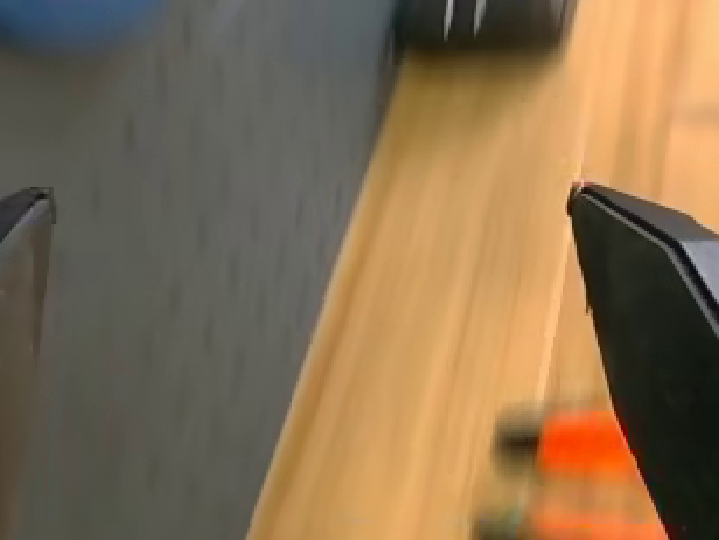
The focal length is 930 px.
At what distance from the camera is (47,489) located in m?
0.26

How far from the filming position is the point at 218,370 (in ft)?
1.04

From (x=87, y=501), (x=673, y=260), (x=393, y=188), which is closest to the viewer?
(x=673, y=260)

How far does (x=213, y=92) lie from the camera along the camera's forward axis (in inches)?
11.90

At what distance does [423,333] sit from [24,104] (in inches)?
7.41

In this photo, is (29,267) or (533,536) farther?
(533,536)

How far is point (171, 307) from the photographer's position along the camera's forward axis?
294mm

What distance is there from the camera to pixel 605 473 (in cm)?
31.8

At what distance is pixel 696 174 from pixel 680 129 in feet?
0.10

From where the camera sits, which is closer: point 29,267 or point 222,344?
point 29,267

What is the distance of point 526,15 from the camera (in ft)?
1.37

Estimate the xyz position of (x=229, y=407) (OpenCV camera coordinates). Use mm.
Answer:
(-45, 47, 323)

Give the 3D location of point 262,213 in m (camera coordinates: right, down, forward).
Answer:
(-0.035, -0.020, 0.329)

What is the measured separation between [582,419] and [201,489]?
0.13 meters

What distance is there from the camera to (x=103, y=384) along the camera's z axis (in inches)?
10.78

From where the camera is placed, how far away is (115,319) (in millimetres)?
276

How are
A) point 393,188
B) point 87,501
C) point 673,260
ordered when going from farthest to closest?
1. point 393,188
2. point 87,501
3. point 673,260

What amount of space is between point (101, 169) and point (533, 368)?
179mm

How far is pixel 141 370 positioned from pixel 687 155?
10.03 inches

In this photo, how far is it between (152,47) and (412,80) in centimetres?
17.3

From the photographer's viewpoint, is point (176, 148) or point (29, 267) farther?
point (176, 148)

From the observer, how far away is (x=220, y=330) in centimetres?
31.6

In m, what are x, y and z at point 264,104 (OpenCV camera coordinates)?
(-0.034, -0.059, 0.325)
